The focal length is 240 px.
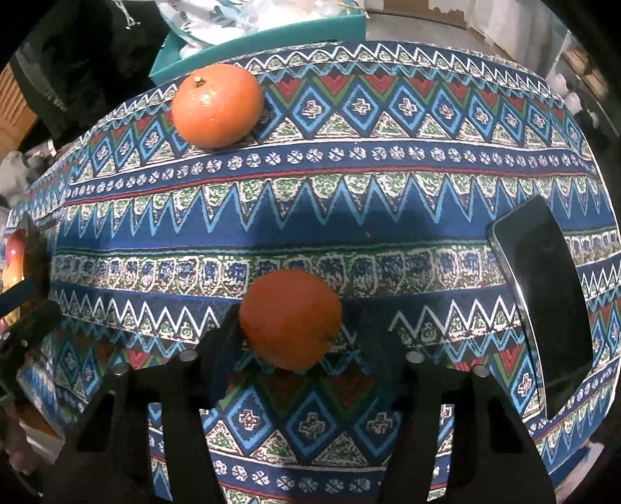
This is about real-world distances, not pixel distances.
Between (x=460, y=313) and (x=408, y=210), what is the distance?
7.0 centimetres

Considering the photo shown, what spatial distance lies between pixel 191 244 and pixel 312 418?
12.9 centimetres

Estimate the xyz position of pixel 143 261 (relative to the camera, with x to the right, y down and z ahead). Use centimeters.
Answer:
(-11.4, 0.7, 14.7)

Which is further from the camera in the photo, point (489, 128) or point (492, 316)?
point (489, 128)

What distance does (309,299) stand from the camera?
0.308 ft

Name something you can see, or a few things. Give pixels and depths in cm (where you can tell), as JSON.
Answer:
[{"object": "larger orange", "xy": [217, 106], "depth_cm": 11.7}, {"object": "black phone", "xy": [543, 310]}, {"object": "patterned tablecloth", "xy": [349, 217], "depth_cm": 13.8}, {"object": "small orange", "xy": [290, 318], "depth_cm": 9.1}]

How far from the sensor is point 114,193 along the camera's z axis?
0.16 meters

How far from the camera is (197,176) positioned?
158mm

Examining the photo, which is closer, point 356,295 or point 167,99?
point 356,295

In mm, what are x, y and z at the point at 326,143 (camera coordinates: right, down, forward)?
(17, -73, 150)

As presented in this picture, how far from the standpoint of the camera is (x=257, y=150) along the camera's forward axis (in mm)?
156

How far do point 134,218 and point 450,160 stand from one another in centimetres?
24.0

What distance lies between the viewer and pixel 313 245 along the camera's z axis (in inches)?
5.41

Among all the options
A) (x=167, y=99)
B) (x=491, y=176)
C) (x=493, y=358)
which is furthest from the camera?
(x=167, y=99)

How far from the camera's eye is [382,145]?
14.4cm

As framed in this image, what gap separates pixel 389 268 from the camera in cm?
12.7

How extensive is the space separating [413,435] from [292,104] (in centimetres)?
19.8

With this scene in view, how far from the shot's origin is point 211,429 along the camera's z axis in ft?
0.36
